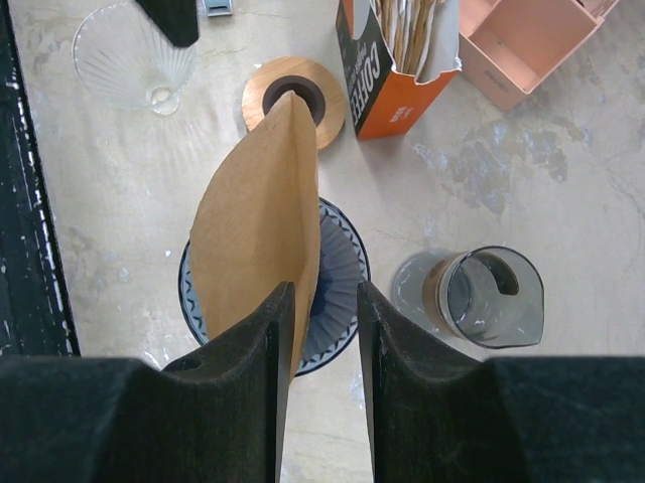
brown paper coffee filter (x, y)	257,231
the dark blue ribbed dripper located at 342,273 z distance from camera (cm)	20.2
